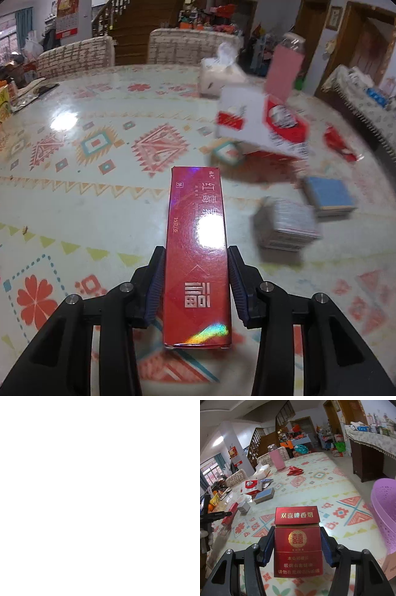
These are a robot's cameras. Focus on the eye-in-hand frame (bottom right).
What's the distance from my viewpoint to the red cigarette pack at (298, 544)? Answer in a sentence.
Answer: The z-distance from the camera to the red cigarette pack at (298, 544) is 0.092 meters.
What depth does the camera see the surface at (258, 478) at? Answer in a sentence.
Answer: The estimated depth of the surface at (258, 478) from the camera is 0.599 meters.
What's the range from the camera to the surface at (339, 456)? Answer in a sentence.
Answer: Along the camera's viewing axis, the surface at (339, 456) is 2.575 meters out.
If you measured from the camera, how much farther would the surface at (329, 467) be than the long red carton at (229, 515)? Answer in a sentence.
Answer: The range offset of the surface at (329, 467) beyond the long red carton at (229, 515) is 0.082 meters.
Which of the surface at (326, 462) and the surface at (321, 497) is the camera farther from? Answer in a sentence.
Answer: Of the pair the surface at (326, 462) and the surface at (321, 497), the one farther out is the surface at (326, 462).
What's the range from the camera to the surface at (324, 427)? Answer in a sentence.
Answer: Seen from the camera, the surface at (324, 427) lies at a depth of 2.940 meters.
quick q: the surface at (248, 454) under 1 meter from the cam? (yes/no)
Answer: no
